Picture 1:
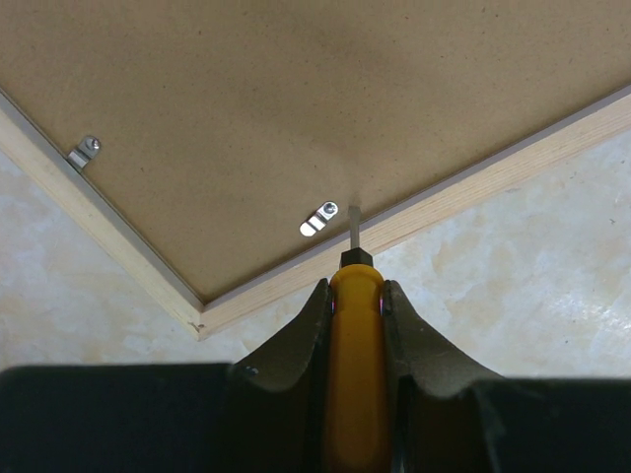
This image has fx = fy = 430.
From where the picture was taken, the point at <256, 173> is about 201 mm away.
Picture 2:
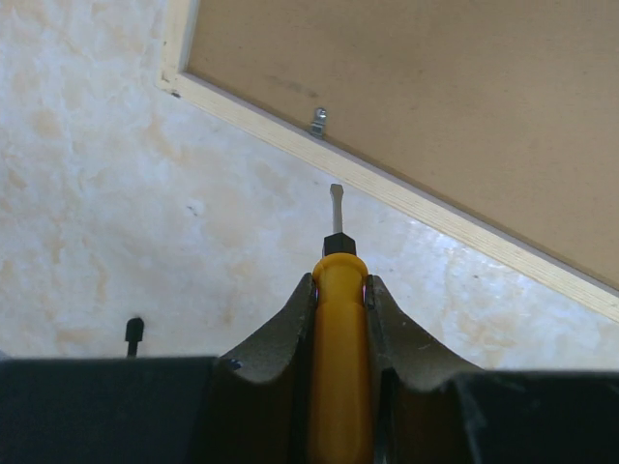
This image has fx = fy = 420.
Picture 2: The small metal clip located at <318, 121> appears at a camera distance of 256 mm.
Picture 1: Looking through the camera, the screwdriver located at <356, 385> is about 96 mm away.
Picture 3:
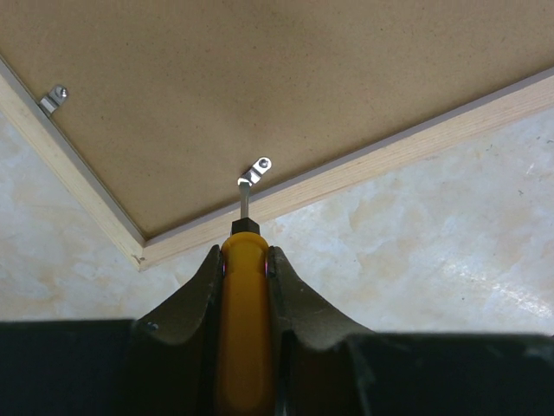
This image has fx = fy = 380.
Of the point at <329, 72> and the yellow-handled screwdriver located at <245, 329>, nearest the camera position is the yellow-handled screwdriver located at <245, 329>.
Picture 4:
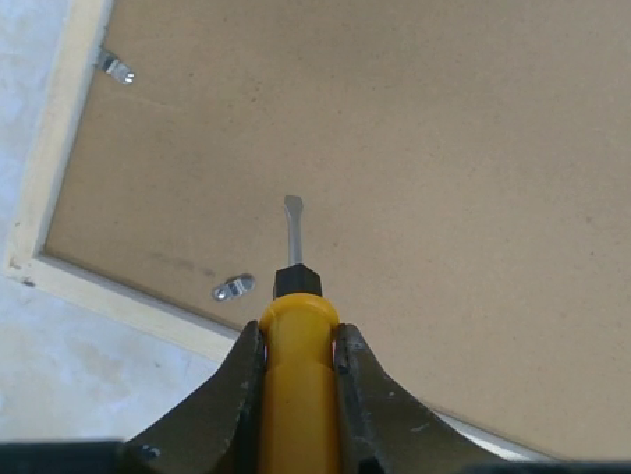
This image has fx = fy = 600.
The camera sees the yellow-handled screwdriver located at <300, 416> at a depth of 107 mm.
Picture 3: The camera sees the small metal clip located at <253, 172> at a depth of 205 mm.
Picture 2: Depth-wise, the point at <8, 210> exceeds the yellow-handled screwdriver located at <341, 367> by 308 mm.
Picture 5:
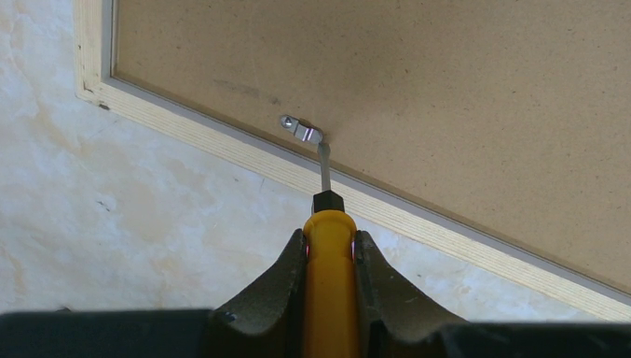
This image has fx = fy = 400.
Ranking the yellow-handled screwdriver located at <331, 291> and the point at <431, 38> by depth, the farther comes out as the point at <431, 38>.
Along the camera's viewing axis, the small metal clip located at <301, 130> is 201 mm out.
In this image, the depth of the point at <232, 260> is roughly 276 mm.
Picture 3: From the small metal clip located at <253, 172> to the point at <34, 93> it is 122 mm.
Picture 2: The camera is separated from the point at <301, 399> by 74 mm.
